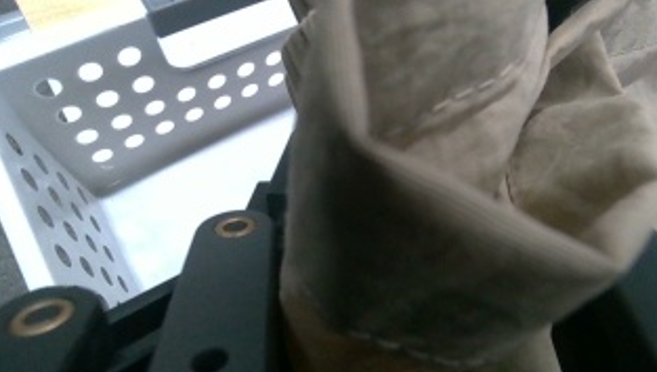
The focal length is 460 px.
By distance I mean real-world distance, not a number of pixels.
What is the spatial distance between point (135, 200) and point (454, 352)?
0.686ft

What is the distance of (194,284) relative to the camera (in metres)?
0.07

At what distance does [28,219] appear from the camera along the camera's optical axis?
0.14 metres

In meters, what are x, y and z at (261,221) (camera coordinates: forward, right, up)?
(0.081, -0.011, -0.006)

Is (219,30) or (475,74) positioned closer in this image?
(475,74)

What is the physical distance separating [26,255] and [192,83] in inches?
4.30

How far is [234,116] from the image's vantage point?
24.6 cm

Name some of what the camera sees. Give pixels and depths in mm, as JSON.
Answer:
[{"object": "white perforated plastic basket", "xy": [53, 148], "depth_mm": 196}]

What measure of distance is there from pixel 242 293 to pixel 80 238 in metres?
0.14

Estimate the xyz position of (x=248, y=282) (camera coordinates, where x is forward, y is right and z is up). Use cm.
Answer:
(6.6, -1.1, -1.4)

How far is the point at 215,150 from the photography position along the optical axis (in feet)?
0.82

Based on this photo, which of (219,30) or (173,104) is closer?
(173,104)

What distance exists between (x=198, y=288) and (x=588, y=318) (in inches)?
2.30

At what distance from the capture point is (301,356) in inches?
2.50

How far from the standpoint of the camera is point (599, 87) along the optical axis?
0.279 ft

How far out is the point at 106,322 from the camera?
64 millimetres

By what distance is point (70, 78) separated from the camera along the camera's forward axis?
0.18m

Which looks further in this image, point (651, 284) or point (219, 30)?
point (219, 30)
